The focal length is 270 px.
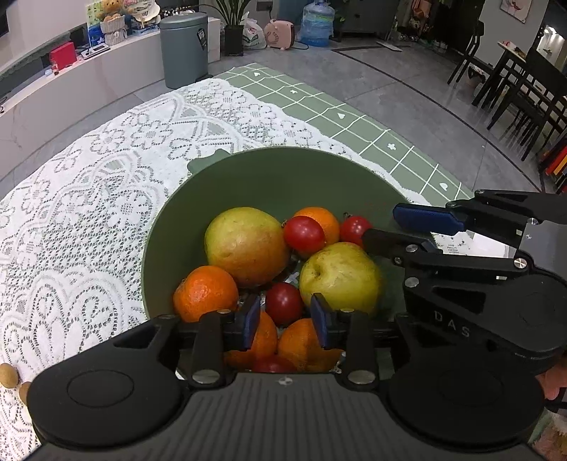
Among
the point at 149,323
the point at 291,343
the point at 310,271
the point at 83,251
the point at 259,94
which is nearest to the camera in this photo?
the point at 149,323

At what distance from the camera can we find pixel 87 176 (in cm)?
26.8

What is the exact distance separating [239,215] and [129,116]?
0.321 metres

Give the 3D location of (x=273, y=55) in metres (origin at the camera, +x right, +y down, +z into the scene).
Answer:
(-0.078, -1.263, 1.531)

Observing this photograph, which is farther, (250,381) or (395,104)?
(395,104)

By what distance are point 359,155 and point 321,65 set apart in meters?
1.609

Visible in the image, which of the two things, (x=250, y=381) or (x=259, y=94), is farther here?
(x=259, y=94)

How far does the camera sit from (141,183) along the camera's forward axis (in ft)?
0.888

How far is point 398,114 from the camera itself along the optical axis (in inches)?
50.26

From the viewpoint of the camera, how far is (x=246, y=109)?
0.372m

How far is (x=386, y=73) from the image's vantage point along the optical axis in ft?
5.446

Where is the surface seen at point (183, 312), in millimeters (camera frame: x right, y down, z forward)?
(-63, 47, 150)

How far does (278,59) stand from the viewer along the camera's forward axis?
58.81 inches

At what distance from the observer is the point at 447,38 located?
3077 millimetres

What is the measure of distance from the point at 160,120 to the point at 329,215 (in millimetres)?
301

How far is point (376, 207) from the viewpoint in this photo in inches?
8.32

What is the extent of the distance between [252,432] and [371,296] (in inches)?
5.69

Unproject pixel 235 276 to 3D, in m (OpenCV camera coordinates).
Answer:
(-0.034, 0.028, 0.181)

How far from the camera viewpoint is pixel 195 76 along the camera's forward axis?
114.7 cm

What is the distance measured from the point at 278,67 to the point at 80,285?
5.443ft

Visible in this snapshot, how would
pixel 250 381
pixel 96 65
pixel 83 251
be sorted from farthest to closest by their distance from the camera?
pixel 96 65
pixel 83 251
pixel 250 381

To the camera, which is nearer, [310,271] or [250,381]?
[250,381]

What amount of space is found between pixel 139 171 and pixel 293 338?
0.262 meters
